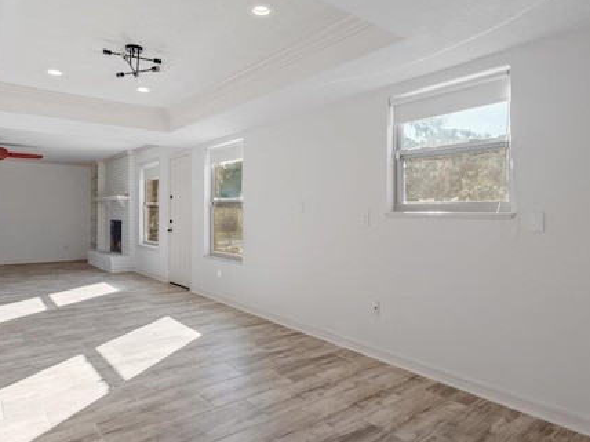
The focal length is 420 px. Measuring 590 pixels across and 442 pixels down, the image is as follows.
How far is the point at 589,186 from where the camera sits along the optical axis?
2.43m

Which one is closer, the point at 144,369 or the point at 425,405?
the point at 425,405

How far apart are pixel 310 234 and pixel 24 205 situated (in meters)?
8.66

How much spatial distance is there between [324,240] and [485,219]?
5.19ft

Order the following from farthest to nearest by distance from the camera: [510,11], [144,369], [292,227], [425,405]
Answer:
[292,227]
[144,369]
[425,405]
[510,11]

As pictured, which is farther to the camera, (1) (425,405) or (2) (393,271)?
(2) (393,271)

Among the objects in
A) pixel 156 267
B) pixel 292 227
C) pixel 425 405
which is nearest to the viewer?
pixel 425 405

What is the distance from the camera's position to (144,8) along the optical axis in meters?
2.68

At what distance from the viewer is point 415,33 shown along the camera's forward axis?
2482mm

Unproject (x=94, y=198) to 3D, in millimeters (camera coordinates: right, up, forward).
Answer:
(-4985, 554, 10246)

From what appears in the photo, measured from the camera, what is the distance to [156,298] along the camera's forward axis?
5888mm

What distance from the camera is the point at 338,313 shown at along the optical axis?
3960 mm

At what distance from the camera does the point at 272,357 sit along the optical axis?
3.57 m

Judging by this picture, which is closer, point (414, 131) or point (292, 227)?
point (414, 131)

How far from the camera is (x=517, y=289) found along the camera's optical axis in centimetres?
273

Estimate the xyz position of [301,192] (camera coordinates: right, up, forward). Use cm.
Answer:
(6, 30, 435)

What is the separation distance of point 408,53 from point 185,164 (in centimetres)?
464

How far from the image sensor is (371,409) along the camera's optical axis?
266 centimetres

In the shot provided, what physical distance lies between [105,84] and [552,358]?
174 inches

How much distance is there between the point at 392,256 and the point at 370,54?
1580 millimetres

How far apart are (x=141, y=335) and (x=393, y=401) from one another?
2539mm

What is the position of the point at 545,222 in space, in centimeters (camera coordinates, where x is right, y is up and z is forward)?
(151, -1, 260)

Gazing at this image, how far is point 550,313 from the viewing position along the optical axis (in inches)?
102
